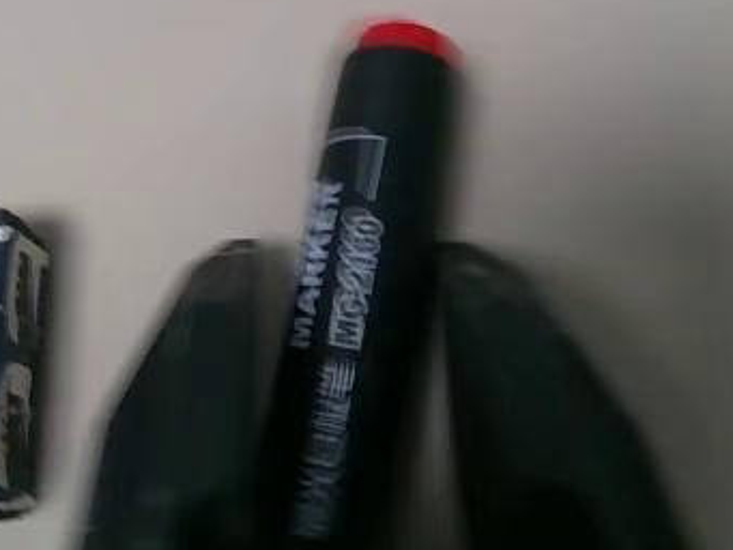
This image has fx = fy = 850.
Operator: does the red marker at pixel (x=381, y=140) sit further than 7 cm away from the lens
Robot: Yes.
Operator: In terms of depth, which comes first from the camera: the point at (x=710, y=432) or the point at (x=615, y=428)?
Robot: The point at (x=615, y=428).
Operator: please estimate depth for the point at (x=727, y=374)
Robot: 11.4 cm.
Operator: Give me the depth of the point at (x=84, y=218).
Robot: 12.5 cm.
